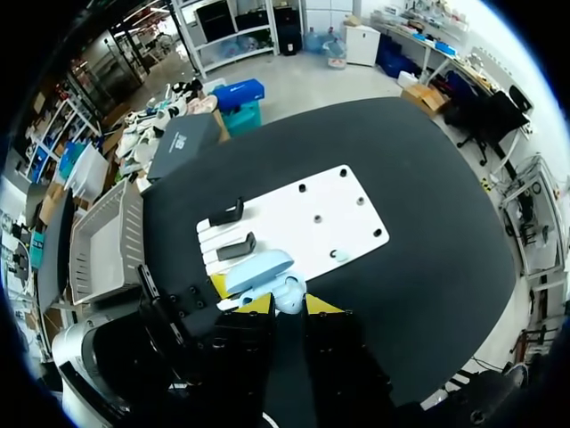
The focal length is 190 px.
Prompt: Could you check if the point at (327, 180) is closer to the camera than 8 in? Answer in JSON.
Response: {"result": false}

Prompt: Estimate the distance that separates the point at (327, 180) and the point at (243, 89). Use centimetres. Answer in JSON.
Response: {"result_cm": 113.4}

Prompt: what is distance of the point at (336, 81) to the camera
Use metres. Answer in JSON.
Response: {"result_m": 1.623}

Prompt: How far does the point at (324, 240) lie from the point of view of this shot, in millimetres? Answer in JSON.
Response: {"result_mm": 285}

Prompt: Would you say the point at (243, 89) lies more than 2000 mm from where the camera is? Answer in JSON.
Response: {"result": false}

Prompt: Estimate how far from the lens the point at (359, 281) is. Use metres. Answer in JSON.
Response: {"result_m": 0.267}

